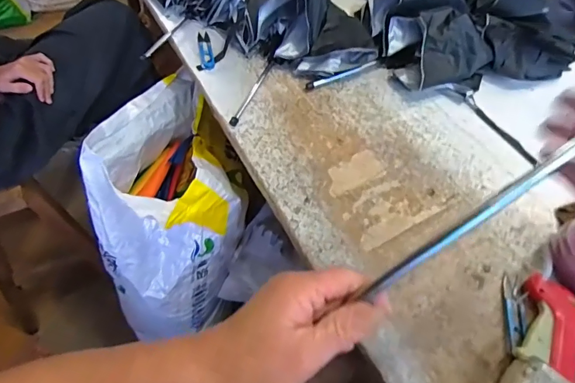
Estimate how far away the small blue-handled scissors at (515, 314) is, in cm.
53.6
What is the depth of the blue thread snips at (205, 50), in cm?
83.8
